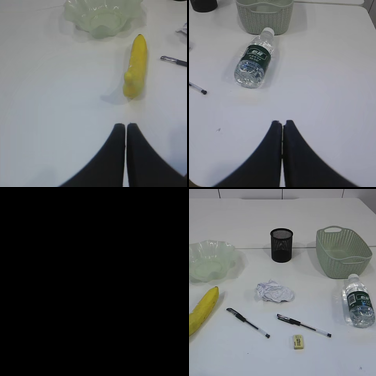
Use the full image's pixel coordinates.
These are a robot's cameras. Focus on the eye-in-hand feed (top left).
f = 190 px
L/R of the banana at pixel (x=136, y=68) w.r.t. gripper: right
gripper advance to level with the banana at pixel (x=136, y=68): 11.4 inches
